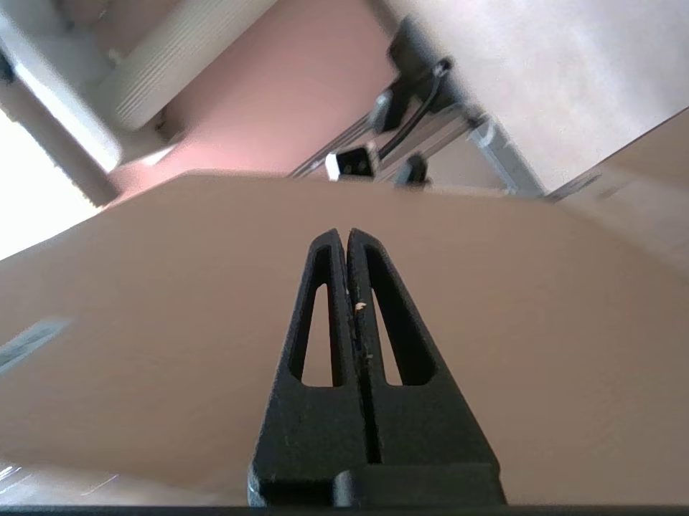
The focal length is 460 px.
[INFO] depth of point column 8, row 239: 172 centimetres
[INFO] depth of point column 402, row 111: 147 centimetres
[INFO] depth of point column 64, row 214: 170 centimetres
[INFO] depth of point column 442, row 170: 140 centimetres
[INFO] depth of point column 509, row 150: 104 centimetres
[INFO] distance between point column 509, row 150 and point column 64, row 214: 159 centimetres
